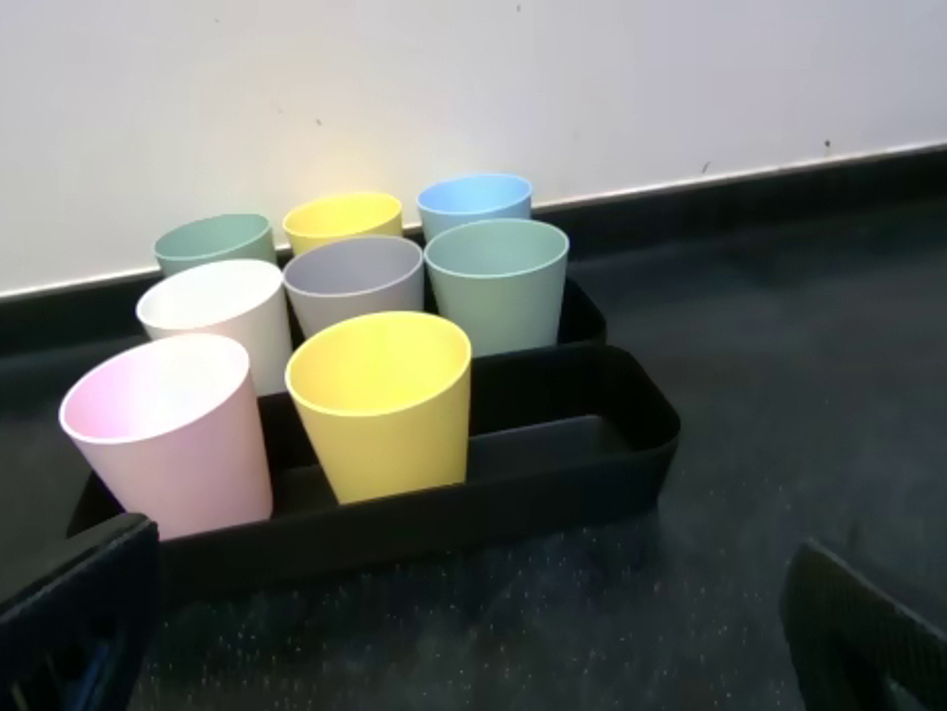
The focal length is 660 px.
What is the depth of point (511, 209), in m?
0.427
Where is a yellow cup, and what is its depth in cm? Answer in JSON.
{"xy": [378, 372], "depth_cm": 32.0}
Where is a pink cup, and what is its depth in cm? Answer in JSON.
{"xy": [202, 487], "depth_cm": 26.8}
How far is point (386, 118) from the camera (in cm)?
48.6
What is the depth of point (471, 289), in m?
0.352
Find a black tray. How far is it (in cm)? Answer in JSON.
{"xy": [576, 425], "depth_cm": 36.3}
